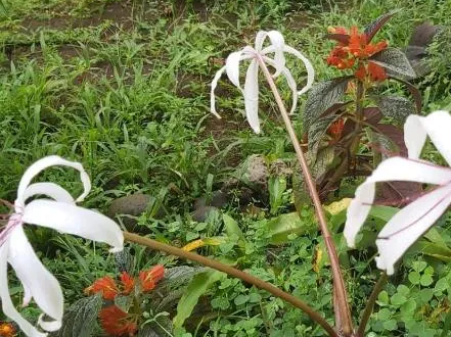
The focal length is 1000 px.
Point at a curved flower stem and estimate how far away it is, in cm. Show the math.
Location: (319, 212)
Opposite edges: (258, 57), (352, 335)
Apparent size = sqrt((352 - 258)^2 + (335 - 57)^2) = 293 px
Physical size ≈ 26.7 cm
Distance = focal length * physical size / apparent size = 1000 * 26.7 / 293 = 91.1 cm
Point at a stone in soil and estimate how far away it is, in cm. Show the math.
Location: (133, 208)
Opposite edges: (106, 212), (161, 205)
Apparent size = sqrt((161 - 106)^2 + (212 - 205)^2) = 55 px
Physical size ≈ 7.0 cm
Distance = focal length * physical size / apparent size = 1000 * 7.0 / 55 = 127.3 cm
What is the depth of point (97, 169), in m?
1.392
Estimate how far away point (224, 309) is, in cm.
106.5
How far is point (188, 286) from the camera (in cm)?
106.0
